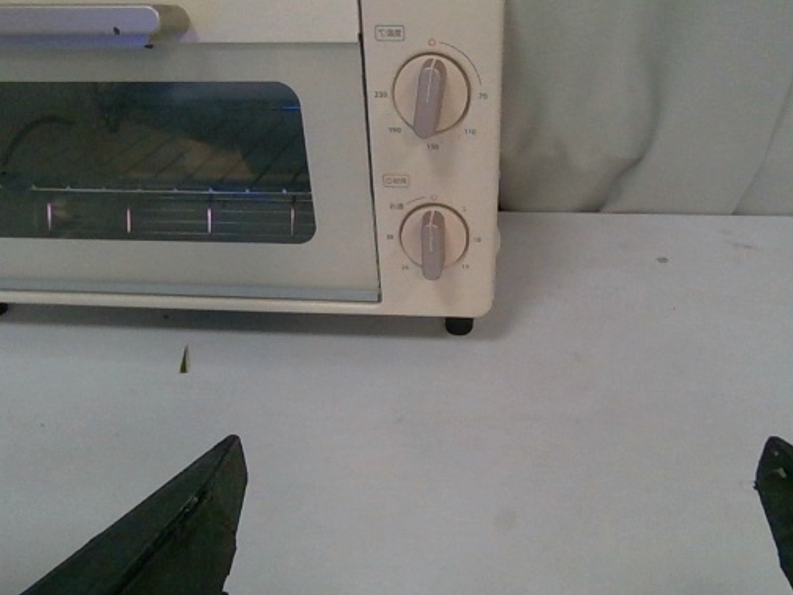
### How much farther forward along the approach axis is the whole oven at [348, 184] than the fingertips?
About 9.3 inches, forward only.

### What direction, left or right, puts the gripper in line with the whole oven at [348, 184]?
Left, that's it.

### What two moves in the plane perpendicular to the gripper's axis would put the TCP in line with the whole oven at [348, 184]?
It's 2.2 inches to the left and 1.4 inches down.

